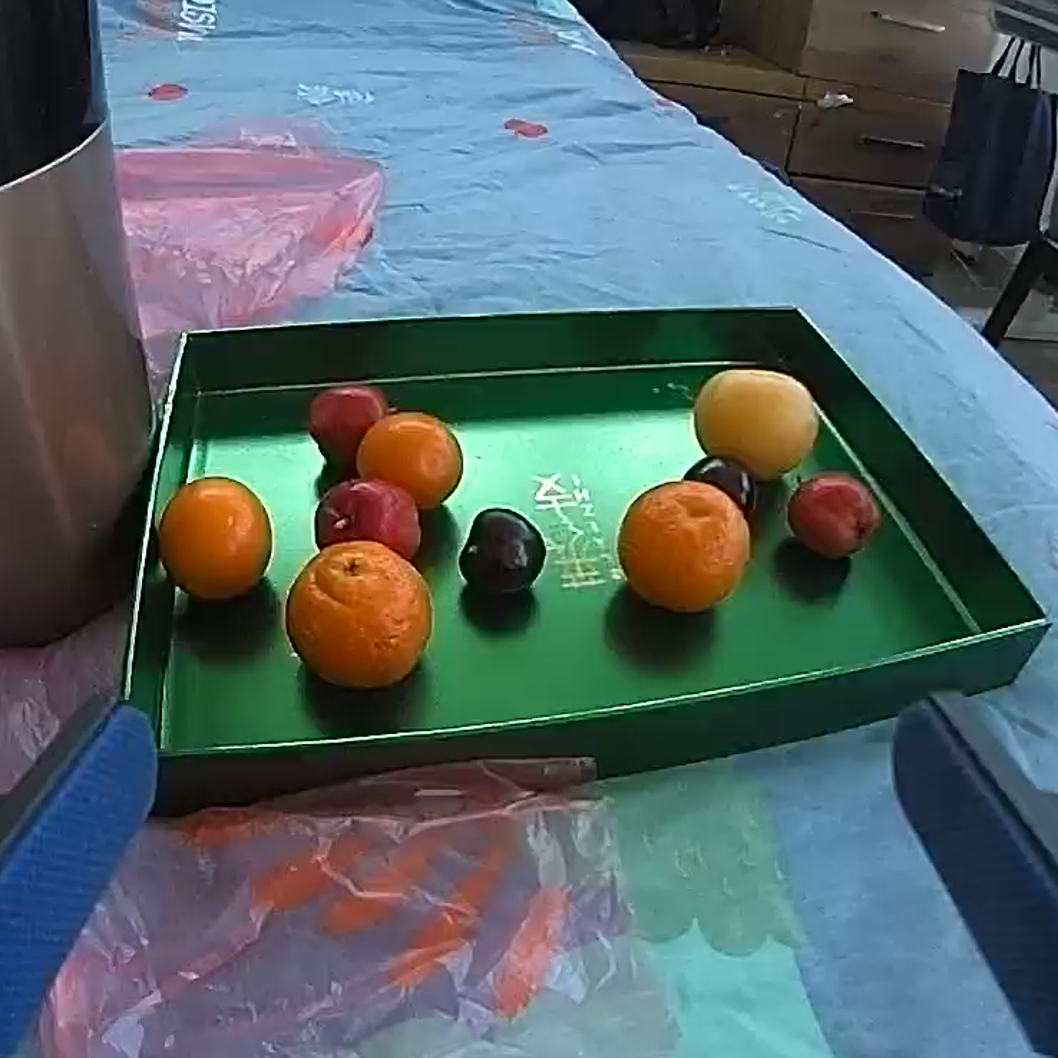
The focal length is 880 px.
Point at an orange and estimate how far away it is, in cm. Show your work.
Location: (353, 604)
Edge pixels: (359, 542), (359, 687)
Apparent size = 687 - 542 = 145 px
True size ~ 4.4 cm
Distance = focal length * true size / apparent size = 880 * 4.4 / 145 = 26.7 cm
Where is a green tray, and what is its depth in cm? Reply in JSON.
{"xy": [568, 409], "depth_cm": 39.9}
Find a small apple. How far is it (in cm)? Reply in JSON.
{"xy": [832, 512], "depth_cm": 31.7}
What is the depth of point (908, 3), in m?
1.519
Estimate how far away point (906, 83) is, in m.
1.623
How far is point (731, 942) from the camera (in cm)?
20.3
